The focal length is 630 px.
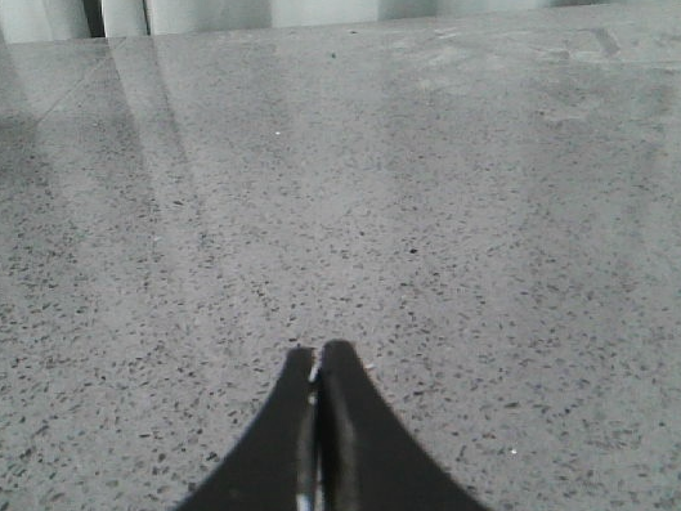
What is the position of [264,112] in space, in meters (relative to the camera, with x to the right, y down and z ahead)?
(-0.052, -0.097, 0.424)

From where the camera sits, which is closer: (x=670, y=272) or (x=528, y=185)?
(x=670, y=272)

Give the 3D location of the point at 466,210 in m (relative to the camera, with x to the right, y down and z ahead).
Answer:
(0.060, -0.021, 0.302)

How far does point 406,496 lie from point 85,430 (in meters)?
0.158

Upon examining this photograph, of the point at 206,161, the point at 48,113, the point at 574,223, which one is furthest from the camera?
the point at 48,113

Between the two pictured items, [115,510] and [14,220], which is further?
[14,220]

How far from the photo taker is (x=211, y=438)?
0.194 metres

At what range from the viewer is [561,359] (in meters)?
0.217

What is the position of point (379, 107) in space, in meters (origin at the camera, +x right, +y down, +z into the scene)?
(0.026, -0.099, 0.422)

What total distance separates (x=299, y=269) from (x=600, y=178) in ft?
0.533

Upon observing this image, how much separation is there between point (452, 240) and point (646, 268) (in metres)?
0.076

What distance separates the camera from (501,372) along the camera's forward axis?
21.3 cm

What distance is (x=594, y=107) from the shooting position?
39.9 cm

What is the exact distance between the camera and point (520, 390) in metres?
0.206

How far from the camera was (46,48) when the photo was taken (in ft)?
1.946

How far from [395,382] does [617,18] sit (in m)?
0.497

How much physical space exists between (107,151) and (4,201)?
0.232ft

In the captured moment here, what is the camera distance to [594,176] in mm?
322

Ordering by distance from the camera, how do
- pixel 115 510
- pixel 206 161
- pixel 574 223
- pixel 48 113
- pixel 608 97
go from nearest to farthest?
1. pixel 115 510
2. pixel 574 223
3. pixel 206 161
4. pixel 608 97
5. pixel 48 113

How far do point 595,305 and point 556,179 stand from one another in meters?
0.101

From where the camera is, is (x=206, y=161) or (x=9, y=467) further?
(x=206, y=161)

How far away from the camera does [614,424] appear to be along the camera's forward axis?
0.194m

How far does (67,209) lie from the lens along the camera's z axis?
12.63 inches
